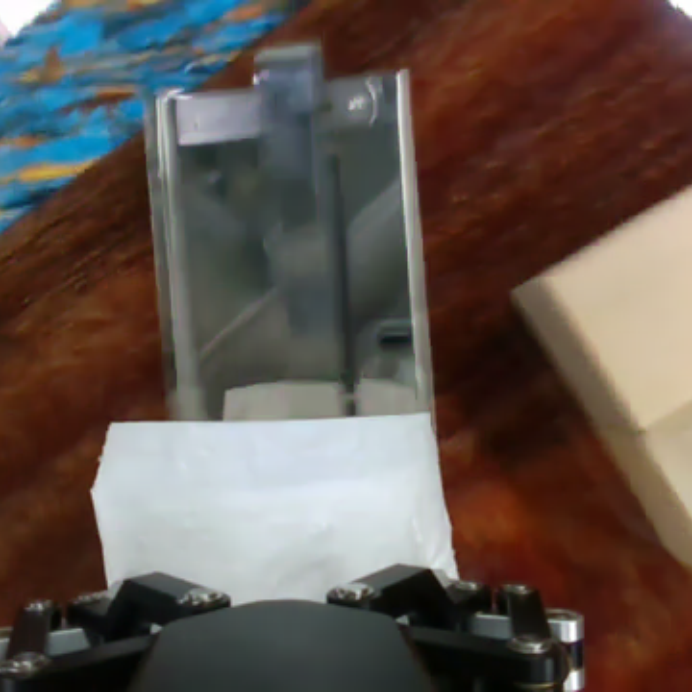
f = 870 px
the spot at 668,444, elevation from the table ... 59mm
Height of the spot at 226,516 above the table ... 153mm
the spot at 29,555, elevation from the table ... 0mm
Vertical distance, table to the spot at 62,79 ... 0mm
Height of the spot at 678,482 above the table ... 59mm
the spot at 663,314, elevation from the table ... 56mm
